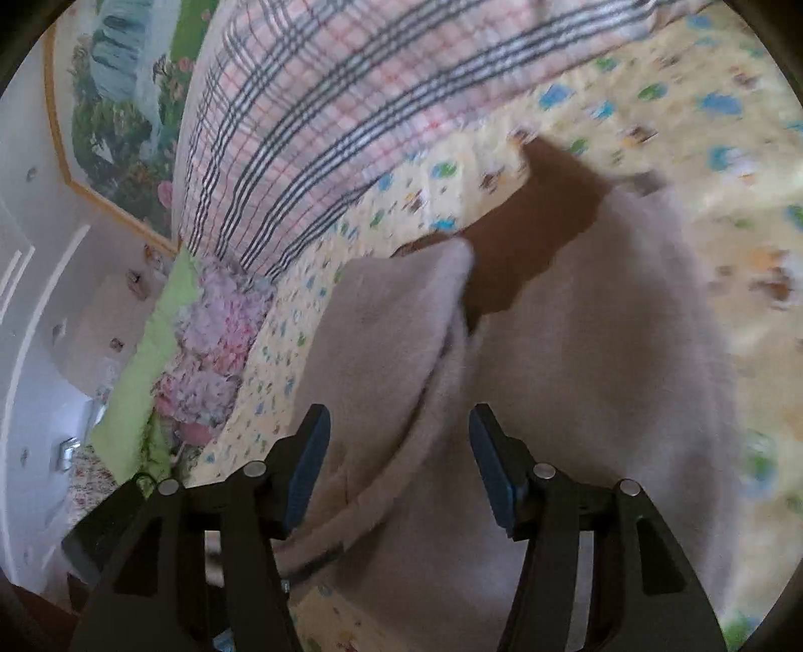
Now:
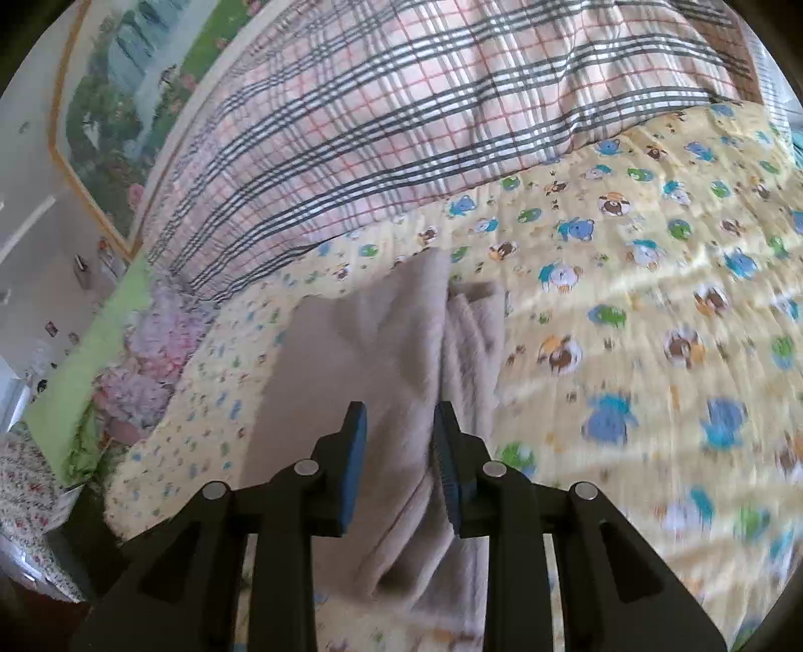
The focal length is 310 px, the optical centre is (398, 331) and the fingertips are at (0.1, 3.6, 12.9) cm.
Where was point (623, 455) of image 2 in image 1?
out of view
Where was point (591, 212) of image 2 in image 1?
[726, 87]
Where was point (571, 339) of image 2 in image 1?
[782, 252]
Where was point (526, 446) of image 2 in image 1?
[763, 431]
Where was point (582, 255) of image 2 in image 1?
[745, 136]
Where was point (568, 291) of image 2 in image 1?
[754, 182]
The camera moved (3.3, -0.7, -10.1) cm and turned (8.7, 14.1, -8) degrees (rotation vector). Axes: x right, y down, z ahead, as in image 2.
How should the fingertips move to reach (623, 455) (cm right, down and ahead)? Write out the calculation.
Same point in image 1: out of view, so can't triangulate
Estimated depth ≈ 12.3 cm
Right of the camera ≈ 12.1 cm
Down from the camera ≈ 6.7 cm
From the fingertips = (right, down, depth) - fingertips = (12.1, 6.7, 12.3) - (0.1, 3.6, 12.9) = (12.0, 3.1, -0.6) cm
Between the fingers? no
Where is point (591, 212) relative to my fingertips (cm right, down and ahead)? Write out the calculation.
Same point in image 1: (726, 87)
Lens distortion: too large to triangulate
Estimated depth ≈ 22.2 cm
Right of the camera ≈ 17.3 cm
Down from the camera ≈ -10.6 cm
From the fingertips = (right, down, depth) - fingertips = (17.3, -10.6, 22.2) - (0.1, 3.6, 12.9) = (17.2, -14.2, 9.3) cm
Between the fingers? no
